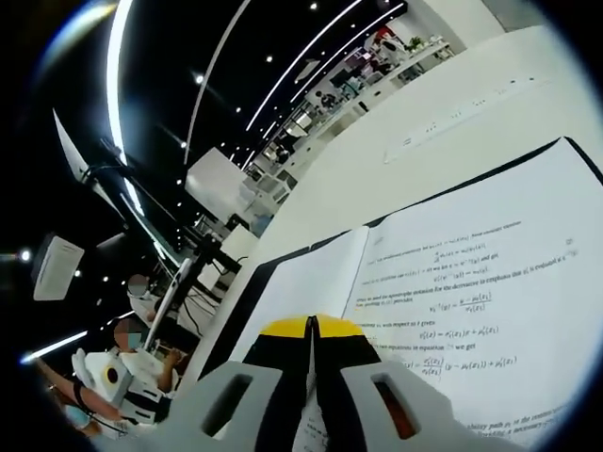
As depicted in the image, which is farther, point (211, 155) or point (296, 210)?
point (211, 155)

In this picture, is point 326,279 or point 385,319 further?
point 326,279

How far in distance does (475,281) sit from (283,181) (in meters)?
3.126

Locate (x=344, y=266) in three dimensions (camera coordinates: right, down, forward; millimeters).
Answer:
(30, 30, 163)

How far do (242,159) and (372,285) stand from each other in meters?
5.722

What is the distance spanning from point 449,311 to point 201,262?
1.728 ft

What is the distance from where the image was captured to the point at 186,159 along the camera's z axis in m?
3.746

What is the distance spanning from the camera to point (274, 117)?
16.090ft

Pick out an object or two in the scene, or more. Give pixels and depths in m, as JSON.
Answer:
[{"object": "blank page", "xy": [301, 282], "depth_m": 0.206}, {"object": "printed page", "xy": [471, 301], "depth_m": 0.062}]

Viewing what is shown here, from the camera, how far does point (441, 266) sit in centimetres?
8.8

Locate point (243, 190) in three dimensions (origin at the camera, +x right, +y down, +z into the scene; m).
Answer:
(-1.285, -0.777, 3.718)

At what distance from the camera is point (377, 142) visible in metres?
0.339

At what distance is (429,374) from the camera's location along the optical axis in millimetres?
55

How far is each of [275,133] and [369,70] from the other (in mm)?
3043

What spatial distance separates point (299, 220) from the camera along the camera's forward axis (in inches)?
15.37

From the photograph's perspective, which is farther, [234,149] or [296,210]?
[234,149]

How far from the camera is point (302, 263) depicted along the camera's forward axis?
24.0cm

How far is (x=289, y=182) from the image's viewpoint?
3.069 meters
